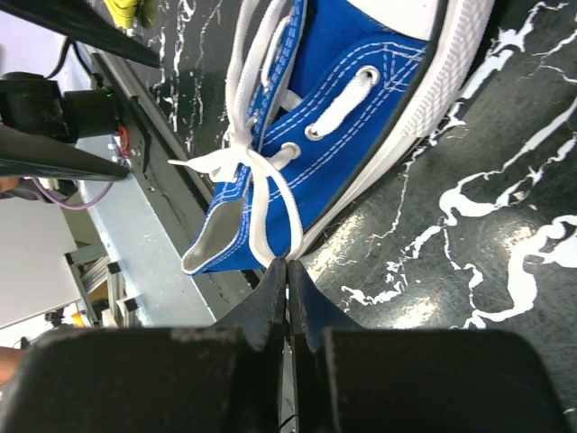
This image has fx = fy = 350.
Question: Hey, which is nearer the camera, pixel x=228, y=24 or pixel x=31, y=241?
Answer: pixel x=228, y=24

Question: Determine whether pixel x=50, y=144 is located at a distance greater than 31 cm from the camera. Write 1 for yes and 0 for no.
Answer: 0

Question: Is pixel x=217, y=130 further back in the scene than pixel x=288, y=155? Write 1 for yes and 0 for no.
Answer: 1

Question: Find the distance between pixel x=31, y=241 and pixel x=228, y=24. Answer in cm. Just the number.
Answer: 245.5

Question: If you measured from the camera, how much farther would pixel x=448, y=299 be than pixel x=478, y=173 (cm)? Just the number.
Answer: 3.0

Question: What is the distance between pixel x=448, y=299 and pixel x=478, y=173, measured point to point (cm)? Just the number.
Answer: 7.1

